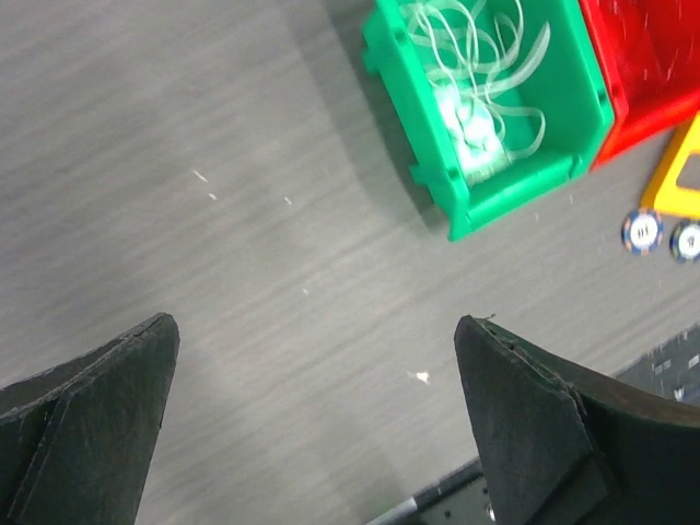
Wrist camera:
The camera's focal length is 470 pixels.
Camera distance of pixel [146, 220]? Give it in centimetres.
34.3 centimetres
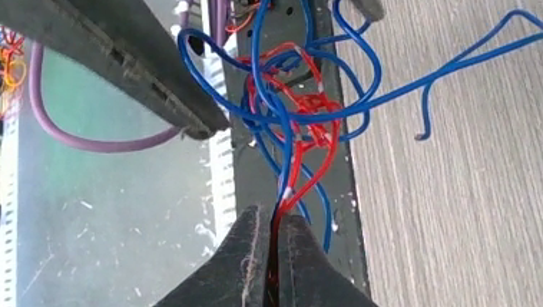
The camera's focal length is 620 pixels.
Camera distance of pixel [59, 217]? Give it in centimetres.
63.3 centimetres
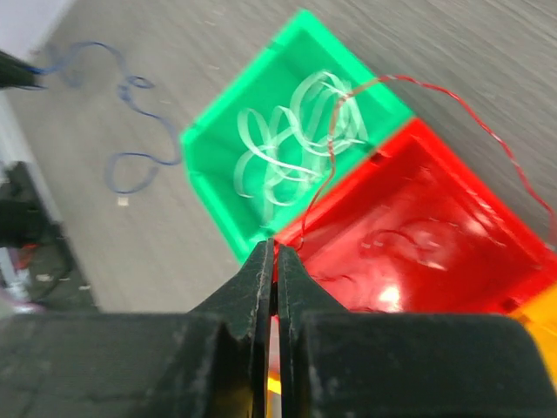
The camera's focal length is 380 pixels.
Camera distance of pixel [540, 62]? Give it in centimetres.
27.5 centimetres
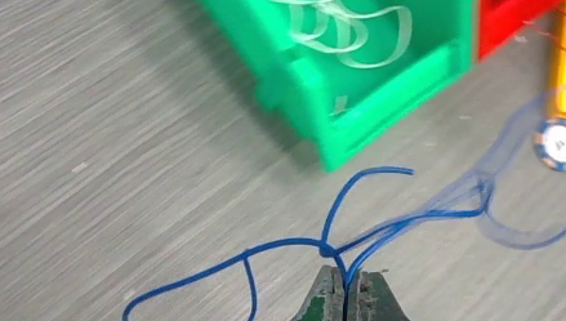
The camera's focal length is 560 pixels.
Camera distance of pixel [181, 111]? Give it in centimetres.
33.5 centimetres
